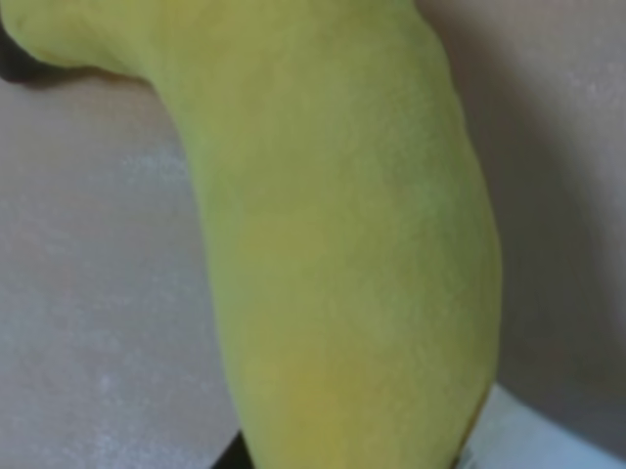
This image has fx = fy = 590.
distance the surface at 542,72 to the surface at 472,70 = 1.8 centimetres
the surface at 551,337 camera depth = 15.9 centimetres
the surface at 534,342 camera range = 16.0 centimetres
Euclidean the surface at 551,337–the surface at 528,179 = 4.3 centimetres
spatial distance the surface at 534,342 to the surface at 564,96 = 6.6 centimetres
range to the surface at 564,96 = 16.0 centimetres
